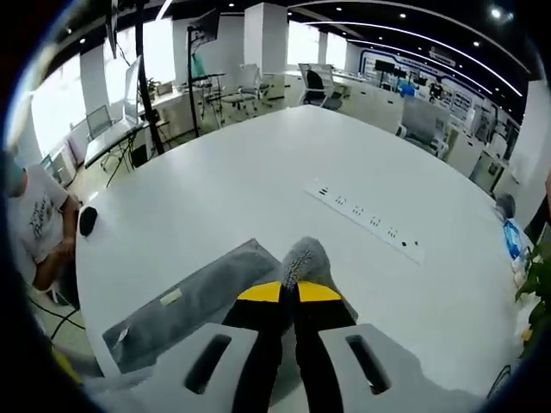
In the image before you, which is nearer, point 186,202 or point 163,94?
point 186,202

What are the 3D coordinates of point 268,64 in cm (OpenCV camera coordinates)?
(-37.2, -306.9, 324.3)

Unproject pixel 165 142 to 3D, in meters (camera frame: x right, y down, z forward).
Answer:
(-1.902, -0.941, 2.346)

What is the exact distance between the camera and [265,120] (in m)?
0.69

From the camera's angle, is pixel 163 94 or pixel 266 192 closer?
pixel 266 192

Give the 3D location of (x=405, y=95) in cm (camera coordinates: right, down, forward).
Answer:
(137.3, -119.5, 146.1)

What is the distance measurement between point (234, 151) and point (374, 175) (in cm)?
39.6

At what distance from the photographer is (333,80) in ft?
7.05

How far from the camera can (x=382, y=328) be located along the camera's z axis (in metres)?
0.18

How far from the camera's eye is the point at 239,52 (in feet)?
11.03

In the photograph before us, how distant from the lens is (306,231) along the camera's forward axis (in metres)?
0.31

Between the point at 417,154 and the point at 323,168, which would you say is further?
the point at 417,154

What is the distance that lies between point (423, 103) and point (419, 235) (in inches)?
82.01

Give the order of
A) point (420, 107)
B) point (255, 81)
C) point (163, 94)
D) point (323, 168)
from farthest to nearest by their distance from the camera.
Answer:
point (255, 81) > point (163, 94) > point (420, 107) > point (323, 168)

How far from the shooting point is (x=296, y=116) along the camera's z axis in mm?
743

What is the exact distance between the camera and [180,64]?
2.74 meters

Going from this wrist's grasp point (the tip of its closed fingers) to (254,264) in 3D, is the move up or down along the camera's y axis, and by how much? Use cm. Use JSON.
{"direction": "down", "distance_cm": 3.9}

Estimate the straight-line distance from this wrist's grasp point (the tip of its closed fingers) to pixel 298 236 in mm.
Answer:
172

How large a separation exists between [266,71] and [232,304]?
4.37m

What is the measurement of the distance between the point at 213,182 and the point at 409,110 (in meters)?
2.15

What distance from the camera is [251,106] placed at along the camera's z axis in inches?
131.53

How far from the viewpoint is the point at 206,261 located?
0.839 feet

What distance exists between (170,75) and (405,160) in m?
4.61

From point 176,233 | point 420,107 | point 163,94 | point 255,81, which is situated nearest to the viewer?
point 176,233

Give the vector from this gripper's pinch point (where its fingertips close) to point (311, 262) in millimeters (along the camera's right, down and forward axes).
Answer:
(7, -13, -9)

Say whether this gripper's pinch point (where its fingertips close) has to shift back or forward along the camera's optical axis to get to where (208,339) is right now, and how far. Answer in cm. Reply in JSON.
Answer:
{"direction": "back", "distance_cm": 7.9}

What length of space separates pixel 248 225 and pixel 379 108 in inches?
97.49
